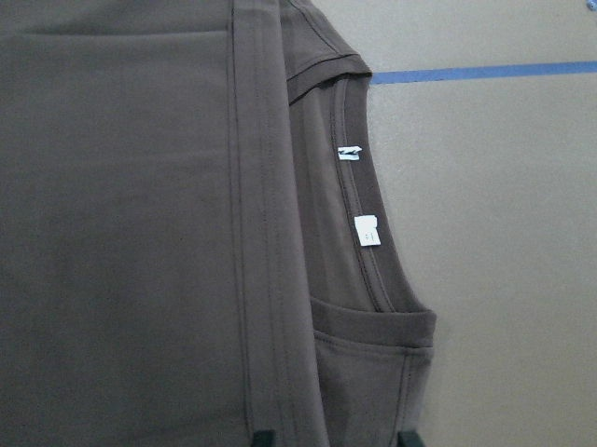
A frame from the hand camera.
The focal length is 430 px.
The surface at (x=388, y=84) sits 30 cm from the camera.
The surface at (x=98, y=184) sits 26 cm from the camera.
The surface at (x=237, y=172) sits 26 cm from the camera.
